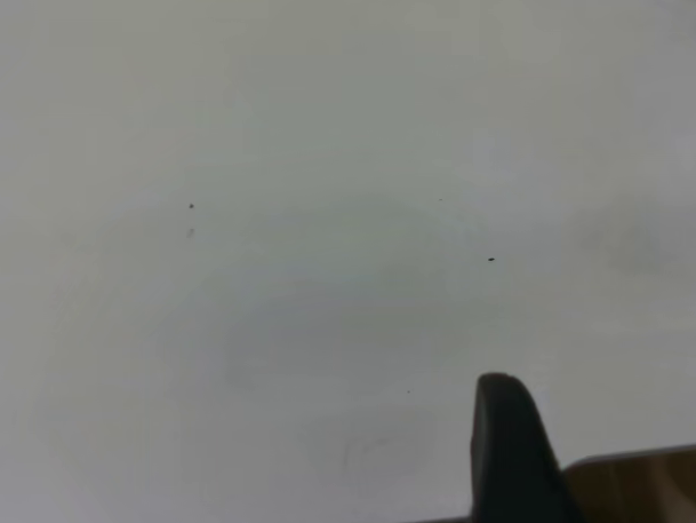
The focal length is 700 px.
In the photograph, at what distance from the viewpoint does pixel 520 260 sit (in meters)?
0.470

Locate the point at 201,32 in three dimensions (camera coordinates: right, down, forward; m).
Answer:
(-0.118, -0.184, 0.569)

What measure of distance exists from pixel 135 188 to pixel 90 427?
0.171 meters

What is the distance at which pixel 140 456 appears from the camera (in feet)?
1.384

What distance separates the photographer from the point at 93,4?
0.587 m

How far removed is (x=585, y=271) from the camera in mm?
464

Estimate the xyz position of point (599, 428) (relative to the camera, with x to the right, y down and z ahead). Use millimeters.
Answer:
(149, 99, 419)

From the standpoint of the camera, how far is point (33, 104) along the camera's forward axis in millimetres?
542

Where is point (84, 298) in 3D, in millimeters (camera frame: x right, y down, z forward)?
(-175, 24, 469)

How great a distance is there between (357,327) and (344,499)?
0.106 m

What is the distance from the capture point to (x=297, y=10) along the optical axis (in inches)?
22.66

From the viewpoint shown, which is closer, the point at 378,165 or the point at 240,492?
the point at 240,492

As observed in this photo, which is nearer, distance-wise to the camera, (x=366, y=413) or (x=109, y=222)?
(x=366, y=413)

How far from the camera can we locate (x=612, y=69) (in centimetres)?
53.7

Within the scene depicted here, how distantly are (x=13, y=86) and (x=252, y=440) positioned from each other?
342 mm

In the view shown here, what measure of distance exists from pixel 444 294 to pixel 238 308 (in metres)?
0.136

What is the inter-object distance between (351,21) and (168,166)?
0.191m

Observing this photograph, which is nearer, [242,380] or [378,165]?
[242,380]

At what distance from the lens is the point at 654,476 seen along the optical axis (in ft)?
1.342

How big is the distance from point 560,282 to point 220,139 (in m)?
0.264

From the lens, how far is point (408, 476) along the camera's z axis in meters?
0.411
